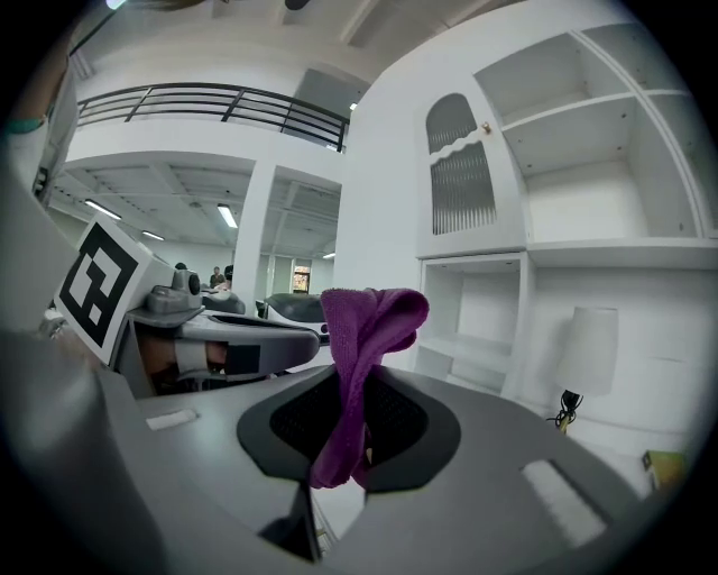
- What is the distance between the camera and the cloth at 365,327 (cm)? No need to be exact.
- 10 centimetres.
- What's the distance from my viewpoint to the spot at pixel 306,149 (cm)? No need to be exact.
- 160 centimetres.
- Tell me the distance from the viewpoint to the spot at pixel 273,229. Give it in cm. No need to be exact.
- 351 centimetres.
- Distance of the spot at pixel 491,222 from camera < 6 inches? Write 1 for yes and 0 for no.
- 0
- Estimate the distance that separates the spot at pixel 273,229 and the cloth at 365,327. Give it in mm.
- 4077 millimetres.
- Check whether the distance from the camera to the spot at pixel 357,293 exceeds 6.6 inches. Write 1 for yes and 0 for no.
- 0
